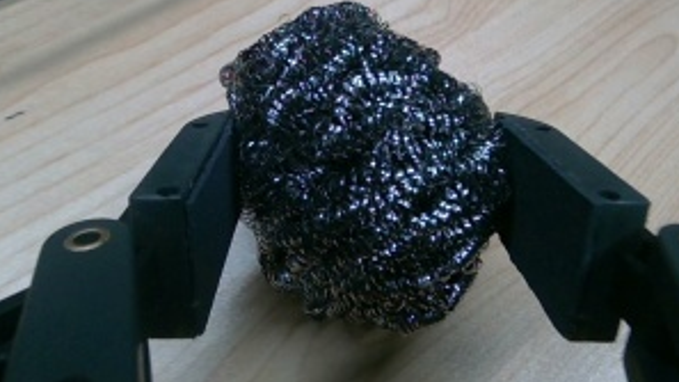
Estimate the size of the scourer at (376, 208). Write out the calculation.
Physical size ≈ 5.5 cm
Edges: (344, 2), (396, 330)
Size in pixels = √((396 − 344)² + (330 − 2)²) = 332 px
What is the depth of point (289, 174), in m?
0.075
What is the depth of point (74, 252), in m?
0.060
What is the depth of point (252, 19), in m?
0.169
